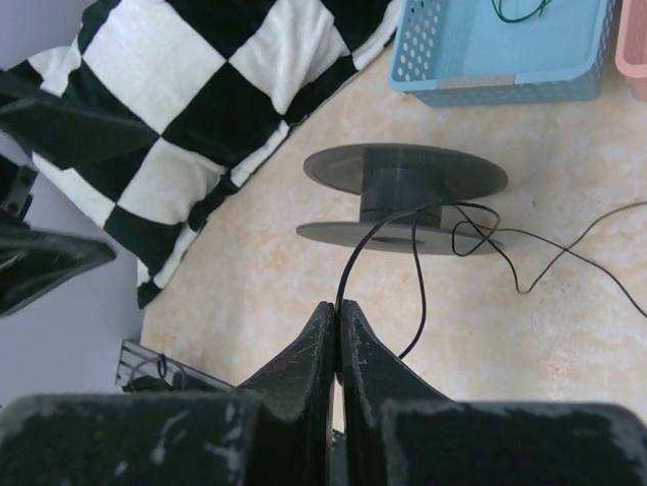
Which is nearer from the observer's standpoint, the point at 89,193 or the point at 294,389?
the point at 294,389

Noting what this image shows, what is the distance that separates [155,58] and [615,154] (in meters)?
0.57

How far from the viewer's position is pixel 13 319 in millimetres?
793

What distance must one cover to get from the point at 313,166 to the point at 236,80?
0.28m

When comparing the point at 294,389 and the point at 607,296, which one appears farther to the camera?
the point at 607,296

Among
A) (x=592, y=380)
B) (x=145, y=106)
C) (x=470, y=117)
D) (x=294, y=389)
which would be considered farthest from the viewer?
(x=145, y=106)

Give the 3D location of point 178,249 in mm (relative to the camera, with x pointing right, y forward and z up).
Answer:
(-268, 834, -12)

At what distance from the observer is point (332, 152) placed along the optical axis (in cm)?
37.7

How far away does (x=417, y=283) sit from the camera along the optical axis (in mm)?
520

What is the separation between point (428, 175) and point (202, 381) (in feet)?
1.81

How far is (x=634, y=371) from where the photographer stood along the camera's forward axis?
0.37m

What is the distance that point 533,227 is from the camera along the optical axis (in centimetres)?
44.2

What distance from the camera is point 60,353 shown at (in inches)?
33.60

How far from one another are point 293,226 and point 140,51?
31.3 cm

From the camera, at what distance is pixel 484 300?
1.525ft

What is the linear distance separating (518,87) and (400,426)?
1.474 ft

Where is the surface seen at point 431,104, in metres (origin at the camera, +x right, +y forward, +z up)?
(0.130, 0.521, 0.167)

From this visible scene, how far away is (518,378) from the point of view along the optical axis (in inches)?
16.96

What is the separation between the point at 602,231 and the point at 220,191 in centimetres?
58.4

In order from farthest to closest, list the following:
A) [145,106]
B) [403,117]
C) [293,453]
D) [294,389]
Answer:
[145,106] > [403,117] > [294,389] > [293,453]

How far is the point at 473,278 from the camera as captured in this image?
0.48m

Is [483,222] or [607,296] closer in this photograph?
[607,296]

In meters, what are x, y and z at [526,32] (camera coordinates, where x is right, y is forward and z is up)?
(0.226, 0.472, 0.234)
